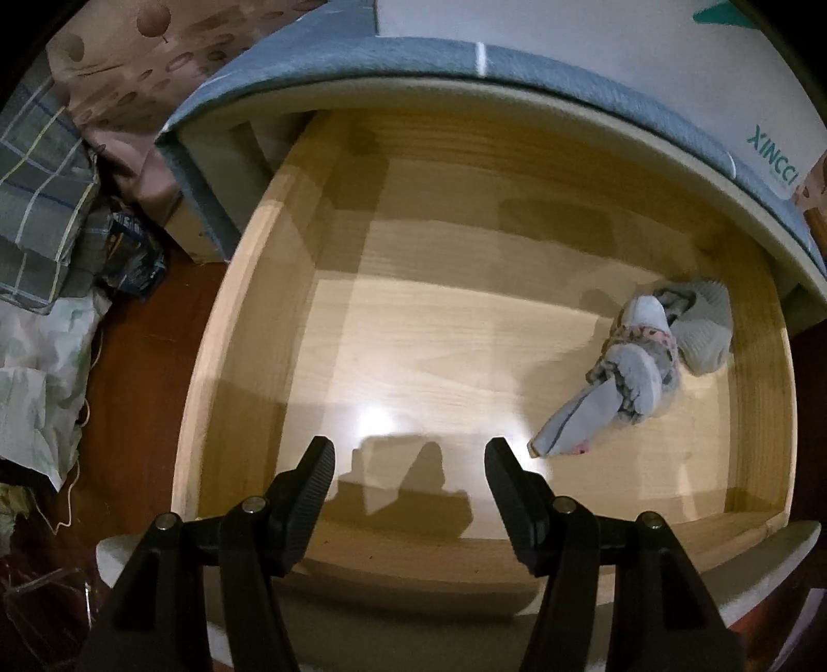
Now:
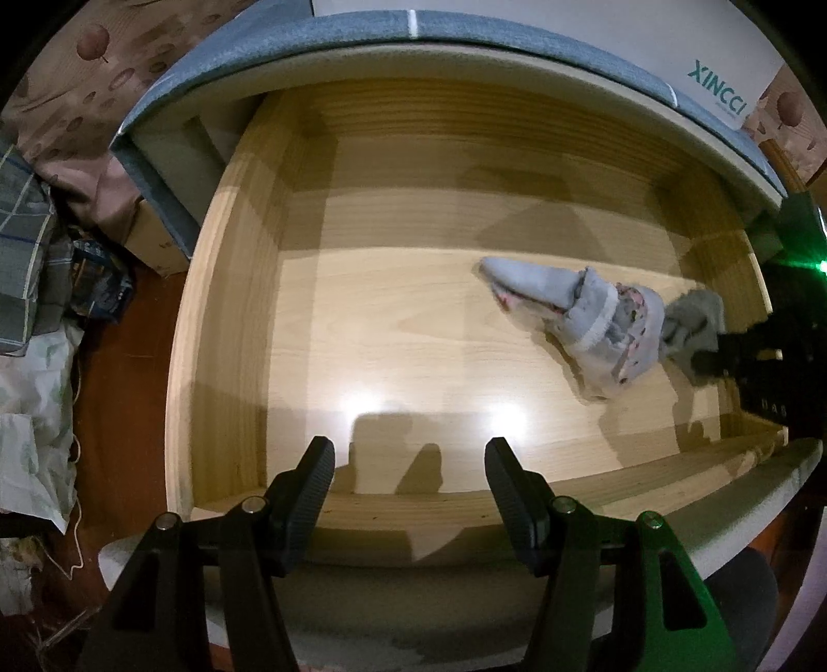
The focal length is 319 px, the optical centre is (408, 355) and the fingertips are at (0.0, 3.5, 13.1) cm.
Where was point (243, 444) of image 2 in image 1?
[254, 456]
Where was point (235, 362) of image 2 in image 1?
[259, 371]
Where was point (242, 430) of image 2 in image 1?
[255, 443]
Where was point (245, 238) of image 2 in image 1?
[284, 253]
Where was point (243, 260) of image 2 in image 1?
[279, 276]
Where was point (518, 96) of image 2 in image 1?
[575, 142]
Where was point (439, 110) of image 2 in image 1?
[494, 145]
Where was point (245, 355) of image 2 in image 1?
[269, 370]
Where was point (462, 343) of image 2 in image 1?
[484, 391]
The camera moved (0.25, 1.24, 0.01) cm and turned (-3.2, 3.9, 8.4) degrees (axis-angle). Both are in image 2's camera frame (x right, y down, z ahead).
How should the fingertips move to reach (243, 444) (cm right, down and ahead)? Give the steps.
In image 1: (254, 456)
Lens distortion: too large to triangulate
Depth by eye ≈ 15.1 cm
Right of the camera ≈ -8.9 cm
Down from the camera ≈ 4.8 cm
Offset = (right, down, depth) - fingertips = (-8.9, 4.8, 15.1) - (0.0, 3.5, 13.1) = (-8.9, 1.3, 2.0) cm
If I closed now, would that point be between the fingertips? no
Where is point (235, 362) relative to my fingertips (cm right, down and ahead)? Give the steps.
In image 1: (259, 371)
Lens distortion: too large to triangulate
Depth by eye ≈ 14.7 cm
Right of the camera ≈ -8.9 cm
Down from the camera ≈ 0.3 cm
Offset = (right, down, depth) - fingertips = (-8.9, 0.3, 14.7) - (0.0, 3.5, 13.1) = (-8.9, -3.2, 1.6) cm
If I closed now, would that point be between the fingertips? no
